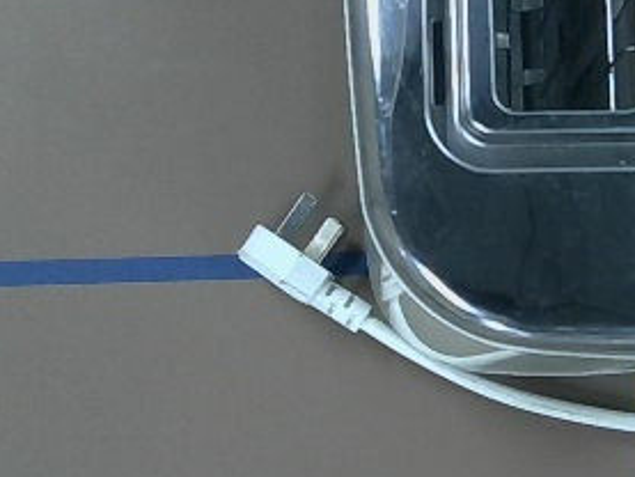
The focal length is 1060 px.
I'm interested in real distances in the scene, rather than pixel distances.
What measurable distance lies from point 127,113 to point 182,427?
0.13 m

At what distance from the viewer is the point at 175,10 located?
0.45 m

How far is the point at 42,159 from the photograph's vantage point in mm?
443

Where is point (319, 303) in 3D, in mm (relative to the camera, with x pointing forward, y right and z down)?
(407, 1, 25)

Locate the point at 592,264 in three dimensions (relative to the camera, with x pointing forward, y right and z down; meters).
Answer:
(0.241, 0.063, 0.006)

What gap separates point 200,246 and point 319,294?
0.06 m

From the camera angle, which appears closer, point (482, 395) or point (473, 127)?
point (473, 127)

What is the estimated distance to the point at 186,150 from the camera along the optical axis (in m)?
0.44

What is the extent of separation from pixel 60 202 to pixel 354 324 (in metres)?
0.13

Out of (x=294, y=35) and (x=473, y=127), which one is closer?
(x=473, y=127)

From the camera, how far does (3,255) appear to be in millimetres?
438

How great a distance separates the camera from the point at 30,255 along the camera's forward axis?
43.7cm

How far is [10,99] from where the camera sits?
1.470 ft

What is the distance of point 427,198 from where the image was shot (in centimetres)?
24.6

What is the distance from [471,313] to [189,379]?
0.20 m

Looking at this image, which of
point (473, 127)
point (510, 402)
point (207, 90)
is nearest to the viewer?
point (473, 127)

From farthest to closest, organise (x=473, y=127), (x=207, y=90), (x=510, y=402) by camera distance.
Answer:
1. (x=207, y=90)
2. (x=510, y=402)
3. (x=473, y=127)

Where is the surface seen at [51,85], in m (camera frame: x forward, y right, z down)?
(0.448, -0.107, -0.062)

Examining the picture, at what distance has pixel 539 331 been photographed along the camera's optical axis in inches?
9.54

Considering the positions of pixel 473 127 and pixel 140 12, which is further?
pixel 140 12

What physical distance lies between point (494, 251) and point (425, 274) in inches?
0.66

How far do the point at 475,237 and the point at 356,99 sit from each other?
0.04 meters

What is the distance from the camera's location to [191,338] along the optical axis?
42.8 centimetres
